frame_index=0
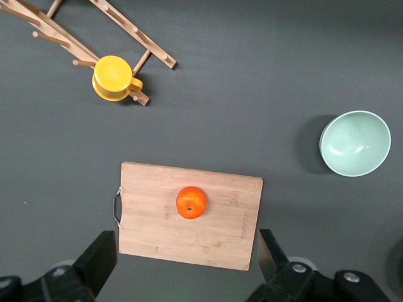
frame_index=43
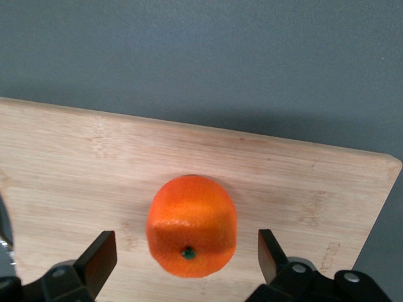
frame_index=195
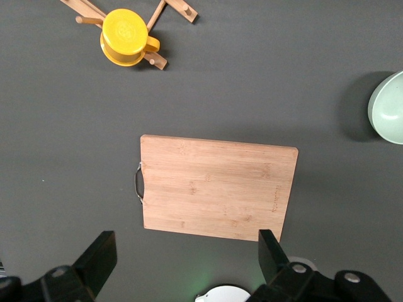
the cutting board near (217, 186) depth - 540 millimetres
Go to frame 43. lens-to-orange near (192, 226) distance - 154 millimetres
